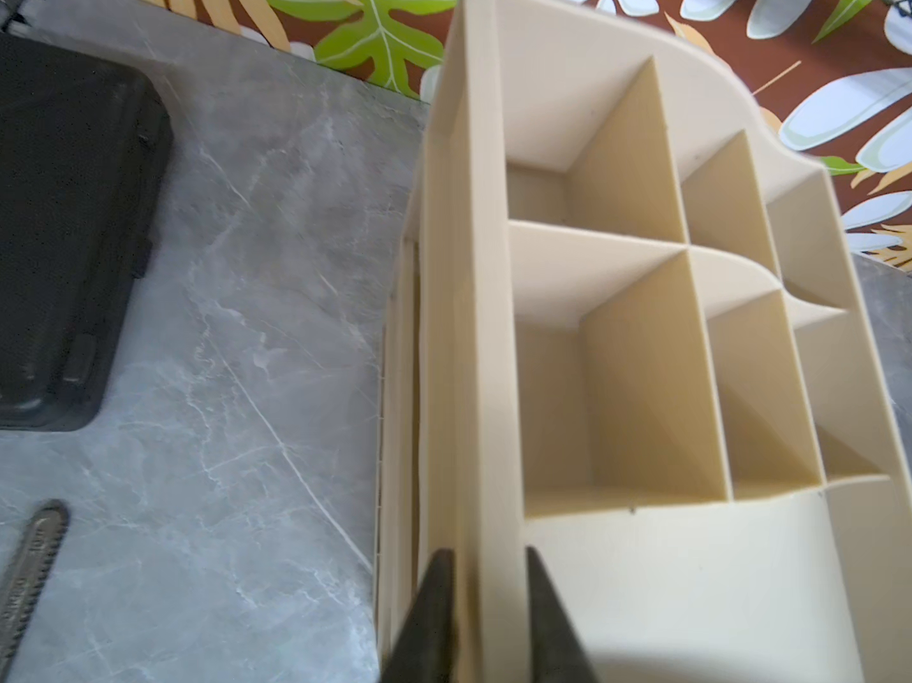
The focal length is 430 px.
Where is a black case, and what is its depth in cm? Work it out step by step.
Location: (22, 137)
Opposite edges: (22, 39), (22, 428)
Size in the image = 428 - 39 = 389 px
Real size ≈ 23.4 cm
Depth = focal length * real size / size in the image = 430 * 23.4 / 389 = 25.9 cm
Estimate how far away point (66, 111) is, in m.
0.274
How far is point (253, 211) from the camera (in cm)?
36.0
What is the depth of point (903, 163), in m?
0.511
